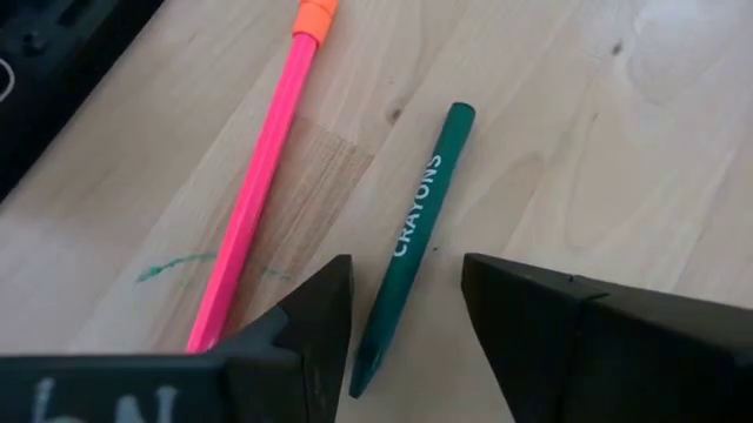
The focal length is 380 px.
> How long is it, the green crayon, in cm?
8.3 cm
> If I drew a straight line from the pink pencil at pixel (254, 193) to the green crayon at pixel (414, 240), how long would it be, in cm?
4.5 cm
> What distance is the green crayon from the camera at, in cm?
9.9 cm
